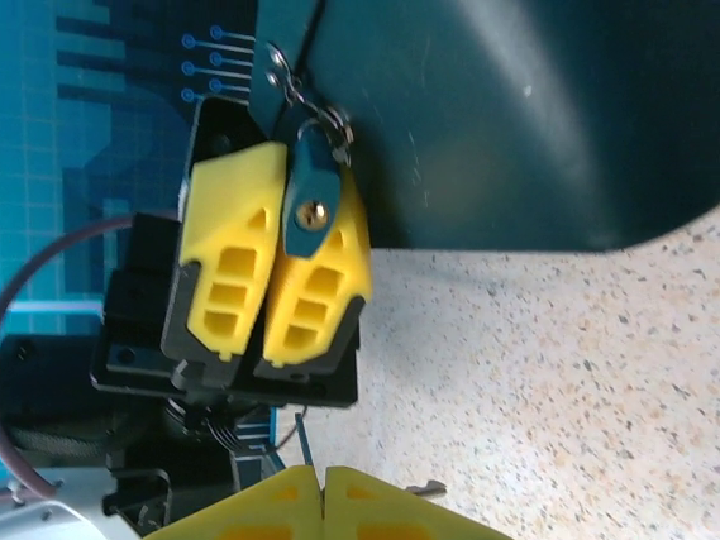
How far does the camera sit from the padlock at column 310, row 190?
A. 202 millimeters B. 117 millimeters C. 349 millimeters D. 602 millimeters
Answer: B
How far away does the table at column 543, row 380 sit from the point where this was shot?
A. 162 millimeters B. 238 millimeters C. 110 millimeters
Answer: B
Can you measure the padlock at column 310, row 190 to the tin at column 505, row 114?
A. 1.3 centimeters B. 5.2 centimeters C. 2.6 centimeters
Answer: B
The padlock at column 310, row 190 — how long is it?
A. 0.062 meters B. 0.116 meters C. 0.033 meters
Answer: C
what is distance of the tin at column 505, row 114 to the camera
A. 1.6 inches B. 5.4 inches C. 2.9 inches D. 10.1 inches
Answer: C
